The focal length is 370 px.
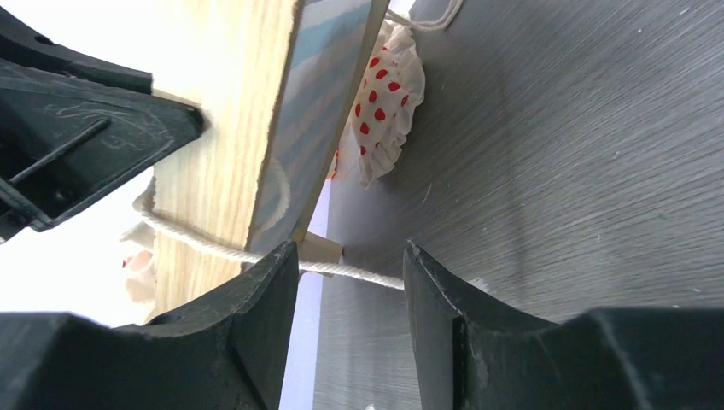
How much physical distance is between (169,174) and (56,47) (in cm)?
7.4

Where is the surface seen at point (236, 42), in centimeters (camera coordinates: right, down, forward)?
(-4.4, -6.1, 13.4)

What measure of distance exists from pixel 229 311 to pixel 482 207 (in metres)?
0.276

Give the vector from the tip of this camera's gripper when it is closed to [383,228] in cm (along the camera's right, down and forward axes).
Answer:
(4.0, 0.8, 37.1)

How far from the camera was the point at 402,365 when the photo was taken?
0.400 metres

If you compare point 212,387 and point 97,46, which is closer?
point 212,387

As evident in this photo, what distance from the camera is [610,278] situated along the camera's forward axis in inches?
7.92

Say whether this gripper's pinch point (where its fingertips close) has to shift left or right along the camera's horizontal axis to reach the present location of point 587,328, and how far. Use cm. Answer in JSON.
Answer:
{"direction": "right", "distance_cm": 2.7}

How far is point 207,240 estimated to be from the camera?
19.2cm

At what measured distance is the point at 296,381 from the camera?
2.493 ft

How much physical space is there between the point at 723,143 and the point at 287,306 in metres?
0.201

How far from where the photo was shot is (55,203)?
6.29 inches

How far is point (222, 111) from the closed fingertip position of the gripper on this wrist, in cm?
7.8

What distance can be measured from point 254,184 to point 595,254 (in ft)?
0.635

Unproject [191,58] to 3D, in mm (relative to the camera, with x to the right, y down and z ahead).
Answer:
(-63, -58, 140)

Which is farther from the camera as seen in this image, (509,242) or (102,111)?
(509,242)

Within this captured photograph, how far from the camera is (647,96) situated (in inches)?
7.83

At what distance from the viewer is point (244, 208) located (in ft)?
0.581

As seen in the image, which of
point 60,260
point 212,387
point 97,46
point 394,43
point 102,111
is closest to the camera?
point 212,387

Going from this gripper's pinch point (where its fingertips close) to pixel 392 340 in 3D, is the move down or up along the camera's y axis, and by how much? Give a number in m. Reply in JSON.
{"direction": "down", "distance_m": 0.136}

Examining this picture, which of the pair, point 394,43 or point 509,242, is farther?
point 394,43

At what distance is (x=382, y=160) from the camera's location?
52.1cm

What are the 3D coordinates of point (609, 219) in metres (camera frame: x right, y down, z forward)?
(0.143, 0.006, 0.208)

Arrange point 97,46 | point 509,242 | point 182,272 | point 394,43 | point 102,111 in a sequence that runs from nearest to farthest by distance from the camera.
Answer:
1. point 102,111
2. point 182,272
3. point 509,242
4. point 394,43
5. point 97,46

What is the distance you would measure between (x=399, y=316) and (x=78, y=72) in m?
0.369

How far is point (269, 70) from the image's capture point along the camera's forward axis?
0.452 ft

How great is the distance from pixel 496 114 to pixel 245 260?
24.8 centimetres
